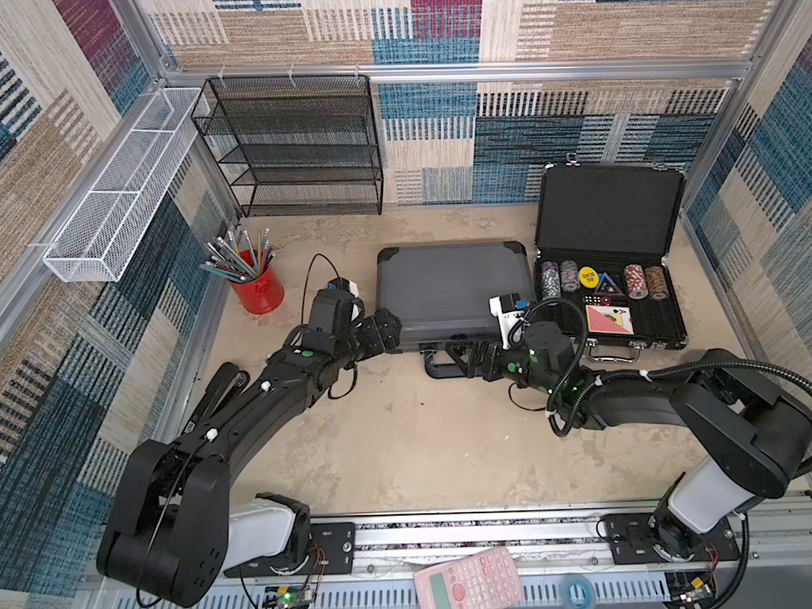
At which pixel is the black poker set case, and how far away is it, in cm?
(610, 231), 105.9 cm
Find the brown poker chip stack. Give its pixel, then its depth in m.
(655, 275), 1.038 m
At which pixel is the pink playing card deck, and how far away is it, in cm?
(614, 319), 98.3 cm
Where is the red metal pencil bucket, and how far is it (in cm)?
(262, 294), 97.8 cm
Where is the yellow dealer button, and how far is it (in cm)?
(588, 277), 105.3 cm
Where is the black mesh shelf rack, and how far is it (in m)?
(293, 140), 1.109 m
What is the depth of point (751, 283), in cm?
101.6
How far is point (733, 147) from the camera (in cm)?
105.8
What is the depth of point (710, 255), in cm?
116.4
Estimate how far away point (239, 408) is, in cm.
51.5
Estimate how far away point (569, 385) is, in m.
0.726
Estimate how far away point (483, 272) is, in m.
0.951
